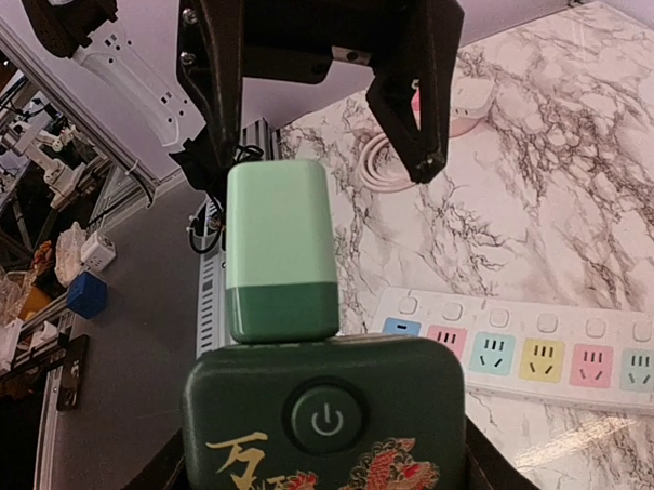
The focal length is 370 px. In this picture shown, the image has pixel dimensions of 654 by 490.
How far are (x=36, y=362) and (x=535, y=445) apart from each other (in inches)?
36.26

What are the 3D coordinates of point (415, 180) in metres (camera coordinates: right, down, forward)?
(0.033, -0.024, 0.136)

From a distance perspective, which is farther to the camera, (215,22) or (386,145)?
(386,145)

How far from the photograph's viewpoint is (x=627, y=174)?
0.315m

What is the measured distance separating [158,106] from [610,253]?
0.527m

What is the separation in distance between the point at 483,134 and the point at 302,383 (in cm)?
46.0

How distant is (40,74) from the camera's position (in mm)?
535

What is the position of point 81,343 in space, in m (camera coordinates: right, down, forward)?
(-0.452, 0.184, 0.572)

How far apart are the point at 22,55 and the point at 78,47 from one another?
0.387 metres

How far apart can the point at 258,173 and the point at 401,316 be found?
0.264 meters

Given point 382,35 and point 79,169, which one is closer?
point 382,35

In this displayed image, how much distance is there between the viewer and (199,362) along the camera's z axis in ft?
0.220

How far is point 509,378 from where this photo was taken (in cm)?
25.5

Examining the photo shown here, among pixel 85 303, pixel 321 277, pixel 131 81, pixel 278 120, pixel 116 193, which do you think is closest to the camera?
pixel 321 277

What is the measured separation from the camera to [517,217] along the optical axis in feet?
1.176

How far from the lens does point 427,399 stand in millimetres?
65

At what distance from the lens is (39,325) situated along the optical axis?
681 millimetres

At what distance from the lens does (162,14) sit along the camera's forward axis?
1.727 ft

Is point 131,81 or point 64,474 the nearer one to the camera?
point 131,81

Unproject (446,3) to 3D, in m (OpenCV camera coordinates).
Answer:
(0.051, -0.100, 0.128)

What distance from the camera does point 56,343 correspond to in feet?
1.964

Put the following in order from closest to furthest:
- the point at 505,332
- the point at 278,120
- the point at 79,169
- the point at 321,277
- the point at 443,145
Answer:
the point at 321,277 < the point at 443,145 < the point at 505,332 < the point at 278,120 < the point at 79,169

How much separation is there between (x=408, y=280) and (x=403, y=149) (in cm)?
25.2
